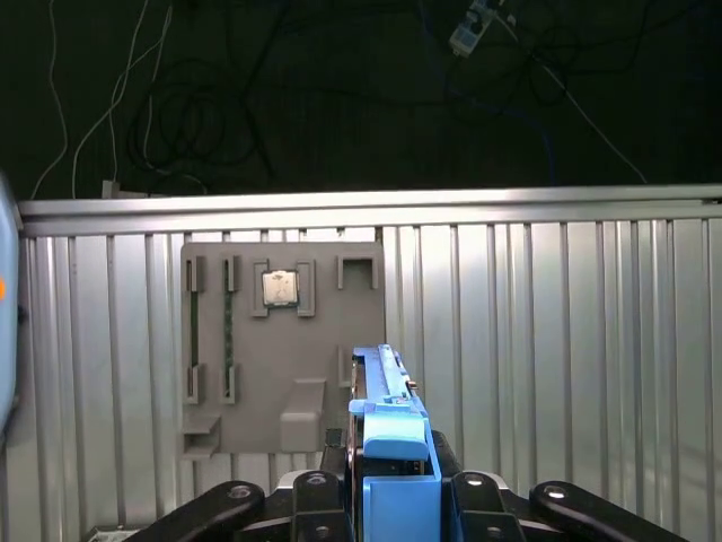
(1) Depth of the grey slotted plate at (281,350) from the viewer? Roughly is fine.
Solution: The grey slotted plate at (281,350) sits about 46 centimetres away.
(2) How distant is the spot at (408,395) from the grey slotted plate at (281,350)? Roughly is fine.
Solution: 32 centimetres
(3) Now determine: the spot at (408,395) or the square chip at (279,287), which is farther from the camera?
Solution: It would be the square chip at (279,287).
(4) Would you say the disk at (390,395) is behind the spot at (617,516), depth-wise, from the camera's view? Yes or no?
Solution: Yes.
(5) As seen in the photo, which lies farther from the camera: the spot at (553,363) or the spot at (283,45)?
Solution: The spot at (283,45) is more distant.
(6) Can you estimate how far the disk at (390,395) is from the square chip at (279,287)? Roughly is fine.
Solution: Roughly 31 centimetres in a straight line.
